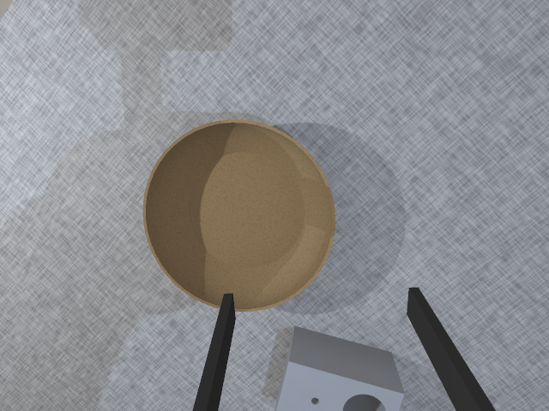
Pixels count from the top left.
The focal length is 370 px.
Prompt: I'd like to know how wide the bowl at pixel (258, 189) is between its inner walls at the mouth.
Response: 14.1 centimetres

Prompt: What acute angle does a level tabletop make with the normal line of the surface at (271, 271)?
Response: 52°

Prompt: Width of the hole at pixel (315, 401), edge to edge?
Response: 0.6 centimetres

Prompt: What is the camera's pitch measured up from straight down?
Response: 13°

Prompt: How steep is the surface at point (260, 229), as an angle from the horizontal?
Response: 0°

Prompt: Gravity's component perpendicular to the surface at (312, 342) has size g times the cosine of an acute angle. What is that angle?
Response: 90°

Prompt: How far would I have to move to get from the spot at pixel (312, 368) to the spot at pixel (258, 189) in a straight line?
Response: 14.2 centimetres

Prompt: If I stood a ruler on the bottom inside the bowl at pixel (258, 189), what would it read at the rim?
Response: 3.3 centimetres

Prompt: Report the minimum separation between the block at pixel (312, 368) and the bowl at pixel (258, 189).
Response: 3.8 centimetres

